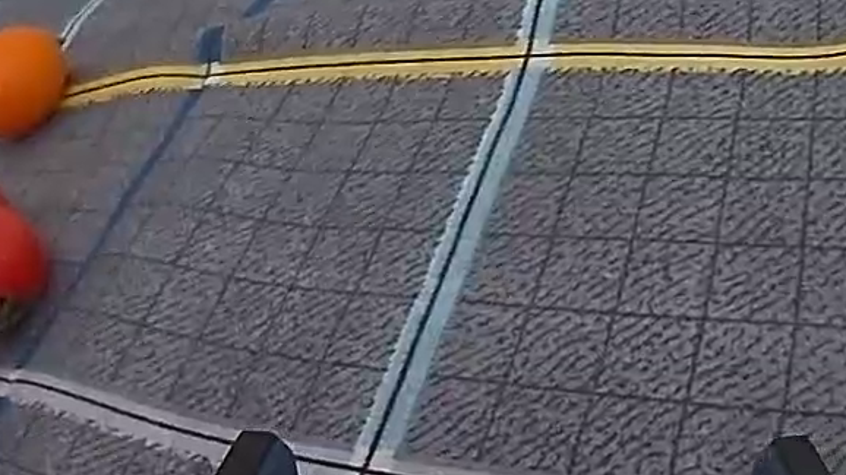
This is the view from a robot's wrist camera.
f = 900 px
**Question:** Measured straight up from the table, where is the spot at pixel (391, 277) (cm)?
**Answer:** 0.0 centimetres

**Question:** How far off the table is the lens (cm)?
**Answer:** 12.8 centimetres

